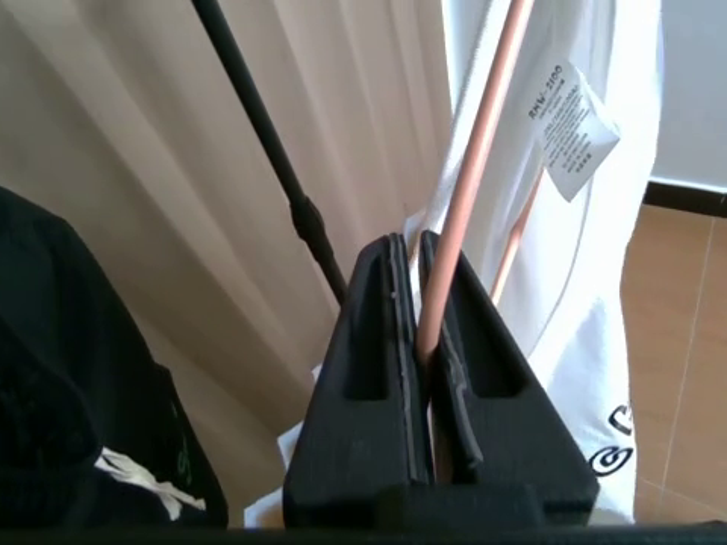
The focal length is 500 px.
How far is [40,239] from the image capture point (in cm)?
44.1

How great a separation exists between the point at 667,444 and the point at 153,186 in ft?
3.651

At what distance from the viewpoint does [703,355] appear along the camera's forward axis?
3.642 feet

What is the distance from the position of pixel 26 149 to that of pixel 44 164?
26 millimetres

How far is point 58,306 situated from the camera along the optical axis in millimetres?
415

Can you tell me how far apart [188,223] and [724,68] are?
3.894 ft

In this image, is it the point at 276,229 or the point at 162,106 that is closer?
the point at 162,106

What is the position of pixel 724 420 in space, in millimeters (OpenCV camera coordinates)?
(767, 314, 1009)

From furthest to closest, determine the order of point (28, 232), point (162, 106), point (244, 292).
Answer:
point (244, 292), point (162, 106), point (28, 232)

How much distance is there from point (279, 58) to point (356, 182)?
14.43 inches

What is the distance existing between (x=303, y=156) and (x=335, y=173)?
0.117 metres

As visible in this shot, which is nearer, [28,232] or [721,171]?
[28,232]

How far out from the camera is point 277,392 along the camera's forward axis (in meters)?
1.132

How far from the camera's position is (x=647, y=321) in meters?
1.211

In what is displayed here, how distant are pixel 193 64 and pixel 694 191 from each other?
131.8cm

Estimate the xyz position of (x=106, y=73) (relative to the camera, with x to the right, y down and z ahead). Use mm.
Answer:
(-327, -254, 628)

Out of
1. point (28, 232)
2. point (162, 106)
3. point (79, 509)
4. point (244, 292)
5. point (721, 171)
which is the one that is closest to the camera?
point (79, 509)

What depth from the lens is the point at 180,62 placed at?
0.695 m

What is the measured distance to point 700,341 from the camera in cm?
113.3

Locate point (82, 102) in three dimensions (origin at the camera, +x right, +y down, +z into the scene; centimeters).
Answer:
(-35.2, -21.4, 61.8)

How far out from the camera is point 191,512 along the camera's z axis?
47.3 centimetres

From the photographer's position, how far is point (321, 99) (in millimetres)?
943

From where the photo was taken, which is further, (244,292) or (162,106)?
(244,292)
